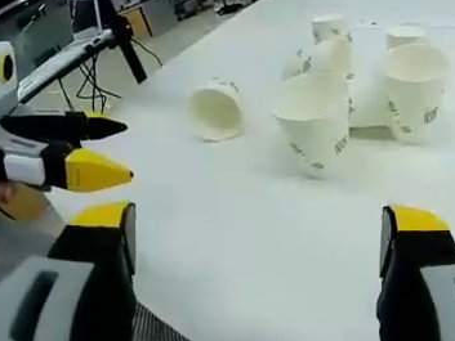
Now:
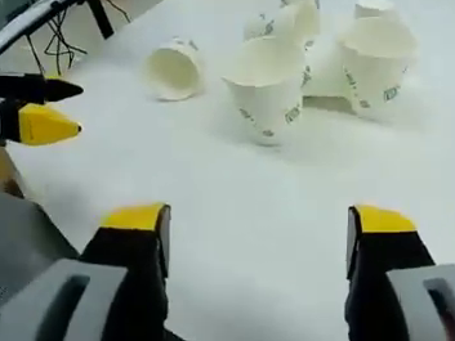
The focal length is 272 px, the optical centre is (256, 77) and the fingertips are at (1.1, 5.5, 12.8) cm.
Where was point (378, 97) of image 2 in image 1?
[419, 121]
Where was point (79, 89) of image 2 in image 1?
[123, 127]
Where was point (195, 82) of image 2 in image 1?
[238, 122]
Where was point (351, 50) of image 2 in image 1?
[391, 79]
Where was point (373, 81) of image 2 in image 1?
[413, 106]
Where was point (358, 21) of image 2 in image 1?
[394, 50]
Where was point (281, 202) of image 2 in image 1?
[335, 231]
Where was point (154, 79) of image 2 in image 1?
[196, 120]
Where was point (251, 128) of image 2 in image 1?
[303, 162]
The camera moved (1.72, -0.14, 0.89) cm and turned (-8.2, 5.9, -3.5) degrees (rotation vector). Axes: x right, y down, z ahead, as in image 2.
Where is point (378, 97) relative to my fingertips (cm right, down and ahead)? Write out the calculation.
Match in image 1: (419, 121)
Lens distortion: too large to triangulate
Depth by eye: about 23.5 cm
Right of the camera: about 11.3 cm
Down from the camera: about 1.8 cm
From the fingertips = (right, down, depth) - fingertips = (11.3, 1.8, 23.5) - (1.1, 5.5, 12.8) = (10.2, -3.7, 10.7) cm
Between the fingers? no
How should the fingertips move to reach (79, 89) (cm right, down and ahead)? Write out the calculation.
Match in image 1: (123, 127)
Lens distortion: too large to triangulate
Depth by eye: about 24.4 cm
Right of the camera: about -18.9 cm
Down from the camera: about 1.2 cm
From the fingertips = (right, down, depth) - fingertips = (-18.9, 1.2, 24.4) - (1.1, 5.5, 12.8) = (-20.0, -4.3, 11.6) cm
Between the fingers? no
